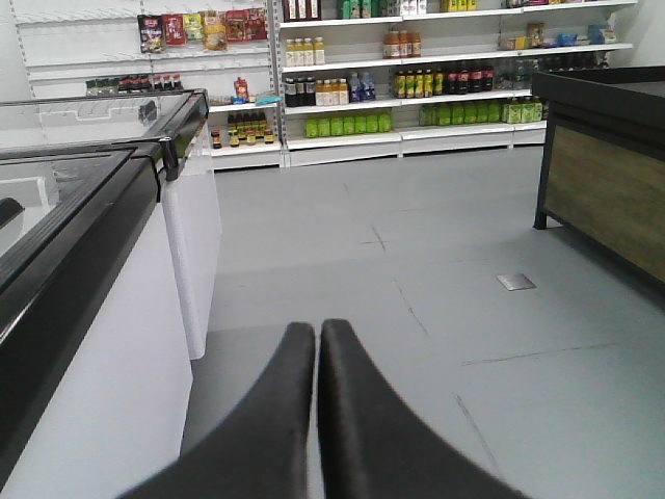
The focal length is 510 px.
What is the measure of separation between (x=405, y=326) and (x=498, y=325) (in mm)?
317

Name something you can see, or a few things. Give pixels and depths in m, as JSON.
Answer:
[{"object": "white freezer", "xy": [113, 364], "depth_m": 0.604}]

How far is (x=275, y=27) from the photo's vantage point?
149.85 inches

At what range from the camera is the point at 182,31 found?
12.360 feet

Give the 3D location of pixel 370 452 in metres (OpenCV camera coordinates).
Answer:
(0.006, 0.029, 0.065)

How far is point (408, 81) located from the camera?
12.846ft

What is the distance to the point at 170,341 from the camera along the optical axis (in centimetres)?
91.5

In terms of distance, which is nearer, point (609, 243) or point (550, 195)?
point (609, 243)

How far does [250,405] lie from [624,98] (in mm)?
2031

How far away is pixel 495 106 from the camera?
162.18 inches

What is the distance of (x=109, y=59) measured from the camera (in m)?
3.790

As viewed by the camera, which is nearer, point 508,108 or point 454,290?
point 454,290

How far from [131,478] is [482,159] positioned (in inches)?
139.33

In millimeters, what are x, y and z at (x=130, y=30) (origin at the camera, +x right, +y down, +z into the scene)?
(-1389, -1434, 3764)

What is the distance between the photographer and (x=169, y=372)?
0.882 meters

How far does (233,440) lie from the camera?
0.221 feet

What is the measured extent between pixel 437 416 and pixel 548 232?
1.430 meters
